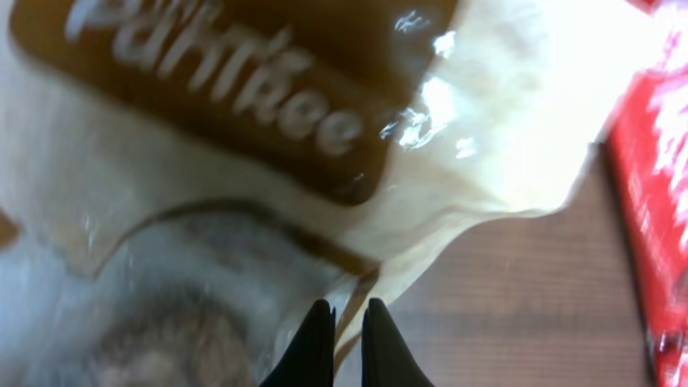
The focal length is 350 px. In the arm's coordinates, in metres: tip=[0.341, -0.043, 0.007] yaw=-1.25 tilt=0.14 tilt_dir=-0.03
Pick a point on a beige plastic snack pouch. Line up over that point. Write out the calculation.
Beige plastic snack pouch: pixel (385, 123)
Spot straight below the gripper: (340, 293)
Error right in the image ≈ 0.012 m
Error up in the image ≈ 0.051 m
Image right, in the arm's axes = (cos(yaw), sin(yaw)) = (cos(-1.25), sin(-1.25)) = (0.315, -0.949)
Image up, in the arm's axes = (-sin(yaw), cos(yaw)) = (0.949, 0.315)
Move = error right × image right + error up × image up = 0.012 × (0.315, -0.949) + 0.051 × (0.949, 0.315) = (0.052, 0.005) m
New position = tip + move = (0.341, -0.043) + (0.052, 0.005) = (0.393, -0.038) m
Distance to move = √(0.052² + 0.005²) = 0.052 m
Lined up before moving (within 0.02 m)? 0.052 ≥ 0.02, so no
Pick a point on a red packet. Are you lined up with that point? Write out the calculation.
Red packet: pixel (648, 139)
Spot straight below the gripper: (340, 293)
Error right in the image ≈ 0.079 m
Error up in the image ≈ 0.048 m
Image right, in the arm's axes = (cos(yaw), sin(yaw)) = (cos(-1.25), sin(-1.25)) = (0.315, -0.949)
Image up, in the arm's axes = (-sin(yaw), cos(yaw)) = (0.949, 0.315)
Move = error right × image right + error up × image up = 0.079 × (0.315, -0.949) + 0.048 × (0.949, 0.315) = (0.070, -0.060) m
New position = tip + move = (0.341, -0.043) + (0.070, -0.060) = (0.411, -0.103) m
Distance to move = √(0.070² + (-0.060)²) = 0.092 m
Lined up (within 0.02 m)? 0.092 ≥ 0.02, so no
